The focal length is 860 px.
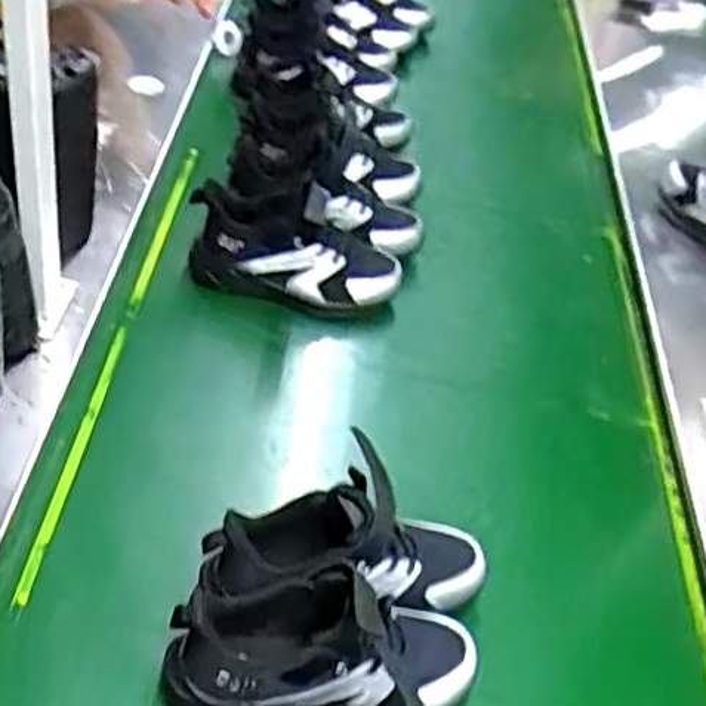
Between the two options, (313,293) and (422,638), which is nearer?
(422,638)

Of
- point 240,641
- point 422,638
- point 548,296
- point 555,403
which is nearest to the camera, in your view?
point 240,641

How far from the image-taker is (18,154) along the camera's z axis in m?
0.71

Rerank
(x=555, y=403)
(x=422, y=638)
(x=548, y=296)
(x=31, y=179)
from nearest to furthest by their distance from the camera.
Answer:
1. (x=422, y=638)
2. (x=31, y=179)
3. (x=555, y=403)
4. (x=548, y=296)

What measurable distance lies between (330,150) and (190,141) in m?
0.28

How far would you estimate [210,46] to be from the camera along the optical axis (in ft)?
4.33

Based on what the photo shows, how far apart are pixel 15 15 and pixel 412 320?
481mm

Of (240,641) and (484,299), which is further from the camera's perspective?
(484,299)

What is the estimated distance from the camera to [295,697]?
1.780 ft

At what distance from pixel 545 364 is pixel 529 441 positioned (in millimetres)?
98

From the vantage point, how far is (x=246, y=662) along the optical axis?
0.53 meters

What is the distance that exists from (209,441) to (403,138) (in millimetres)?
532

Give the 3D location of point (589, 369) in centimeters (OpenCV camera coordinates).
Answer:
(23.8, 2.1, 93.0)

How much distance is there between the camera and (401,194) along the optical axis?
1.09 m

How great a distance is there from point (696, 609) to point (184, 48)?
33.69 inches

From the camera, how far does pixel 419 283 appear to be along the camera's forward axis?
1002mm

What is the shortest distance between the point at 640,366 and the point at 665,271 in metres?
0.22

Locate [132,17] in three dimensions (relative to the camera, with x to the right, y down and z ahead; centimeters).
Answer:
(-29.8, -44.3, 119.4)

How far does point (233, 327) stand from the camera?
94.2 centimetres

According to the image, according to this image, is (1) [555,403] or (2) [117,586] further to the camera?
(1) [555,403]

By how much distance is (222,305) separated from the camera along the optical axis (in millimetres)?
944

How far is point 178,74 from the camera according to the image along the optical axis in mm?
1139

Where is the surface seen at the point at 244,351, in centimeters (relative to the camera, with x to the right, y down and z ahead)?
(-11.5, -0.1, 91.4)
